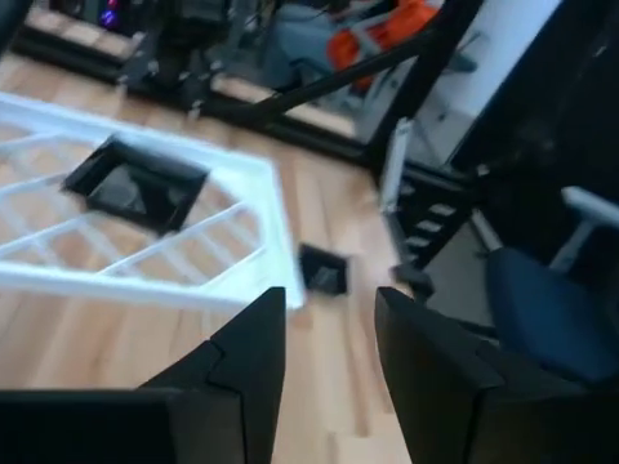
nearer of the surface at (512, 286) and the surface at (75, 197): the surface at (75, 197)
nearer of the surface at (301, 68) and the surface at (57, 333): the surface at (57, 333)
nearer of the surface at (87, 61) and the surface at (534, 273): the surface at (87, 61)
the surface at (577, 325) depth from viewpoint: 4 ft
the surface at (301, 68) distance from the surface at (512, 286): 5 ft
